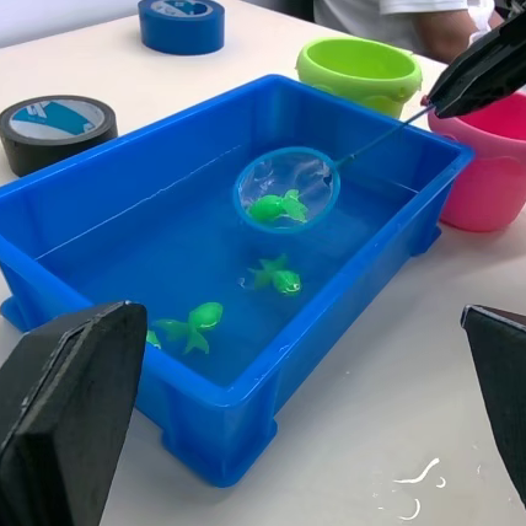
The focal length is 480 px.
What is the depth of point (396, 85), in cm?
40.8
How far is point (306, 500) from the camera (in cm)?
23.9
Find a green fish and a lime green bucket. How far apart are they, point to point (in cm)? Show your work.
Green fish: at (273, 273), depth ≈ 32.2 cm
Lime green bucket: at (369, 82), depth ≈ 40.4 cm
Difference in the image plane ≈ 18.1 cm
Depth difference = 40.4 - 32.2 = 8.2 cm
Straight-line distance = √(difference in the image plane² + depth difference²) = √(18.1² + 8.2²) = 19.9 cm
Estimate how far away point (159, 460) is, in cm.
24.2
